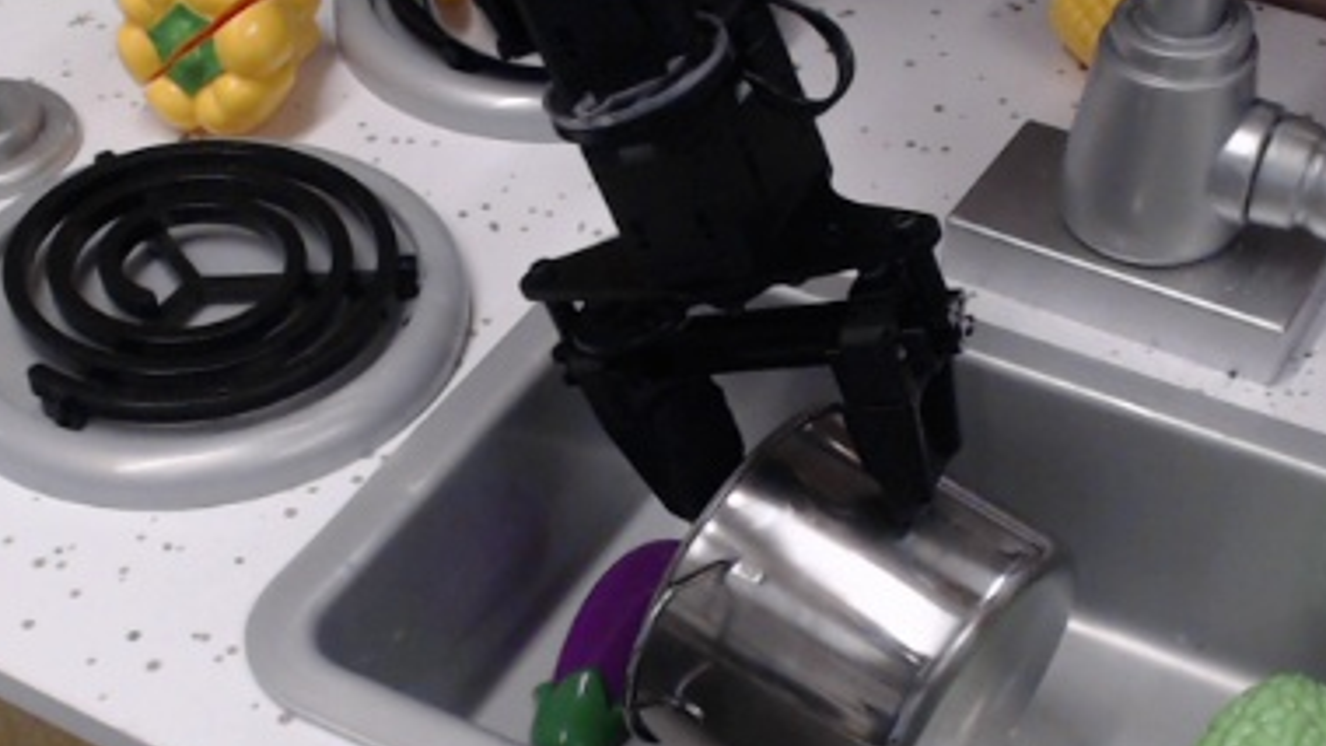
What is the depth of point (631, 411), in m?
0.474
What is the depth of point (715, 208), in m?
0.428
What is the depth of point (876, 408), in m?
0.442
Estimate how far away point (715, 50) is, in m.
0.418
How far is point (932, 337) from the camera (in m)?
0.435
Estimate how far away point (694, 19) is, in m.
0.425
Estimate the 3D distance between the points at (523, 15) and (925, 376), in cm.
11.1
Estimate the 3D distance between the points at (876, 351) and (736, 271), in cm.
3.3
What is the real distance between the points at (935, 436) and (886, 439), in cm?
2.6
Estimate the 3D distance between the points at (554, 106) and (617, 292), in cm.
4.7
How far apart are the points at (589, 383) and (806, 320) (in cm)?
5.4
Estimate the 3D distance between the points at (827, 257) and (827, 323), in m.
0.020
